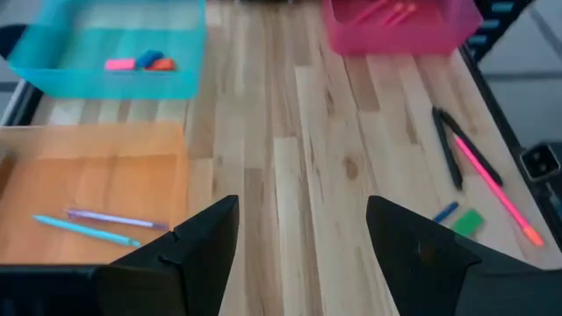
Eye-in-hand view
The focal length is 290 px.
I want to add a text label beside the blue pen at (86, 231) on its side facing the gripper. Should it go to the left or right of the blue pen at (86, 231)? Right
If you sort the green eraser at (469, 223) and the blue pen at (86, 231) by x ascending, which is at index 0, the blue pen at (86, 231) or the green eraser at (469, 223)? The blue pen
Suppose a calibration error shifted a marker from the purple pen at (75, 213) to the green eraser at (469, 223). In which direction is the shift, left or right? Right
